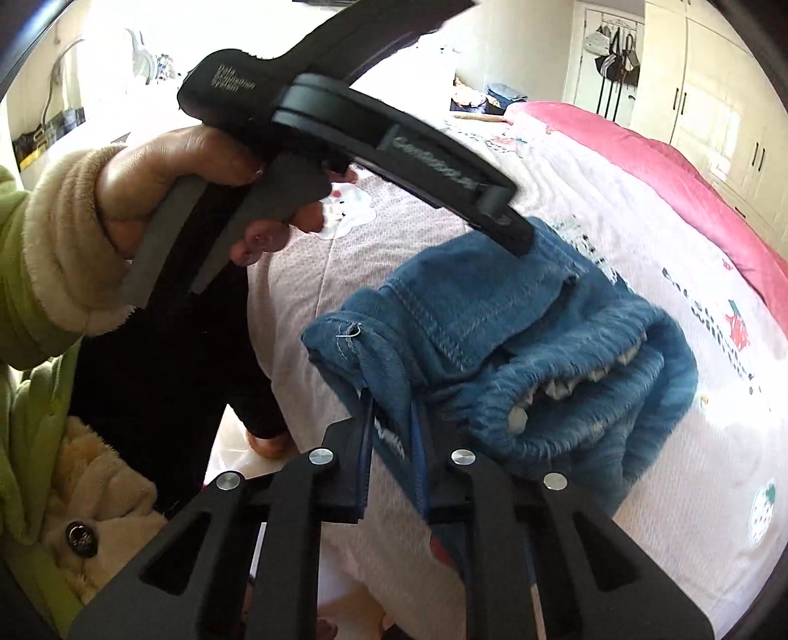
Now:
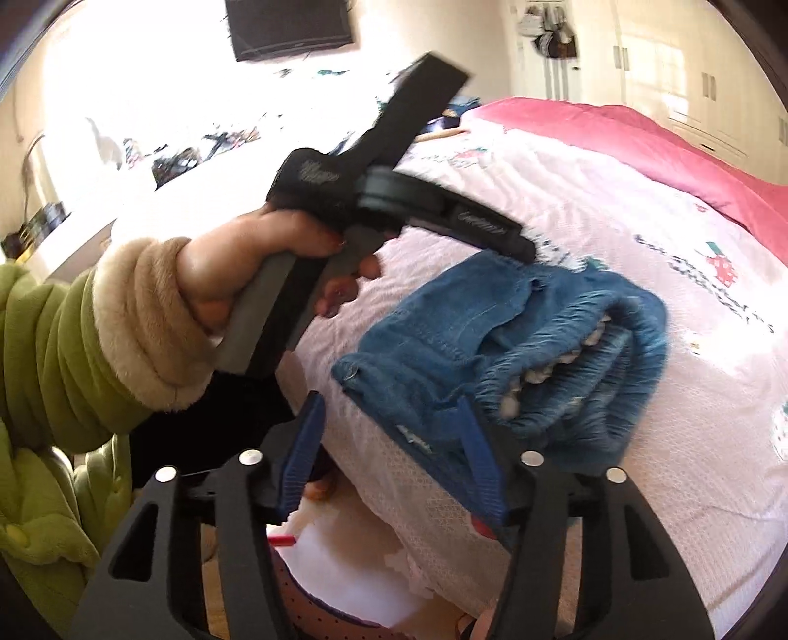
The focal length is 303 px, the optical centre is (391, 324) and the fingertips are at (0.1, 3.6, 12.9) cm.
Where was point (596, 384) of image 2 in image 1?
[620, 412]
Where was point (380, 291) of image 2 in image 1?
[383, 249]
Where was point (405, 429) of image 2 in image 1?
[378, 421]
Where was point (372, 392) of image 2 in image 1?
[354, 364]
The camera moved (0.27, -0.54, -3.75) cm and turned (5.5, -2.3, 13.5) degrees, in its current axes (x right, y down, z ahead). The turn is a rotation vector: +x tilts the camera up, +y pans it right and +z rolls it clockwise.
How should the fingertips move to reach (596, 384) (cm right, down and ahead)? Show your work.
Same point in image 1: (620, 412)
Lens distortion: too large to triangulate
Depth by eye ≈ 13.3 cm
Right of the camera ≈ 11.0 cm
Down from the camera ≈ 3.2 cm
Offset = (right, down, depth) - fingertips = (11.0, 3.2, 13.3) - (0.1, 3.6, 12.9) = (10.9, -0.4, 0.4) cm
Would the fingertips close on that exact spot? no
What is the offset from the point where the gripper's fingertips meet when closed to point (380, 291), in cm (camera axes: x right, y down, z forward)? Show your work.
Same point in image 1: (383, 249)
Lens distortion: too large to triangulate
Depth by eye ≈ 28.6 cm
Right of the camera = (x - centre x) · depth / focal length = (380 - 391) · 28.6 / 303 = -1.0 cm
Down from the camera = (y - centre y) · depth / focal length = (291 - 324) · 28.6 / 303 = -3.1 cm
Offset = (right, down, depth) - fingertips = (-1.0, -3.1, 28.6) - (0.1, 3.6, 12.9) = (-1.1, -6.7, 15.7) cm
Would the fingertips close on that exact spot? no
